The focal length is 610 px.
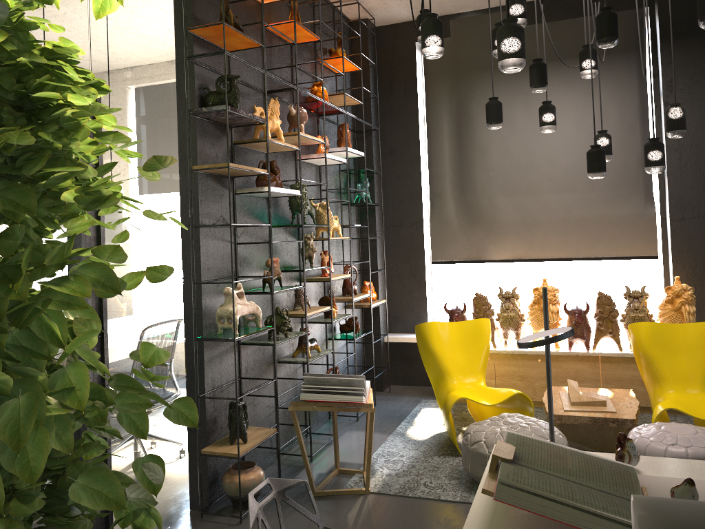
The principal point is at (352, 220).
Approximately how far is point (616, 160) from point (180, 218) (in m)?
4.26

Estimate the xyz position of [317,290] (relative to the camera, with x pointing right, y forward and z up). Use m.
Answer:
(-0.31, 5.33, -0.61)

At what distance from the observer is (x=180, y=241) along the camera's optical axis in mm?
3626

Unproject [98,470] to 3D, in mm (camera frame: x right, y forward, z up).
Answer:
(-360, 865, -355)

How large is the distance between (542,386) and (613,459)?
3.82 meters

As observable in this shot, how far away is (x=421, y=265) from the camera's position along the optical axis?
257 inches

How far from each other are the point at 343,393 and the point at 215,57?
2309 millimetres

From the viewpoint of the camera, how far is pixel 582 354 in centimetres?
536

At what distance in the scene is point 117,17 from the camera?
3212mm

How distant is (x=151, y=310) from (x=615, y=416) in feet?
10.4

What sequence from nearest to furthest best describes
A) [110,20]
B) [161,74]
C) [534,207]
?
[110,20]
[161,74]
[534,207]

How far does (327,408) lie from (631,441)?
6.98ft

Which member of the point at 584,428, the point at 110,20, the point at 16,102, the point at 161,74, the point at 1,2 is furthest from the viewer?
the point at 584,428

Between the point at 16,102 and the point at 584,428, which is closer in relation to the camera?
the point at 16,102

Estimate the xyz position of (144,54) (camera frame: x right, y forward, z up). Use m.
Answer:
(-1.16, 3.40, 0.93)

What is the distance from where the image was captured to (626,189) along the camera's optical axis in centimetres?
585

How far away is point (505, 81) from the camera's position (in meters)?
6.24

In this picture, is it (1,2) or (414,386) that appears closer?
(1,2)

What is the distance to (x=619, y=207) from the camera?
19.2ft

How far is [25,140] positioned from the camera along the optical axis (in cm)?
87

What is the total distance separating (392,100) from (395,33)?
73 cm

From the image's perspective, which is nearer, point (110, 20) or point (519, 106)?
point (110, 20)

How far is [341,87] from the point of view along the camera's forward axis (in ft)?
20.1
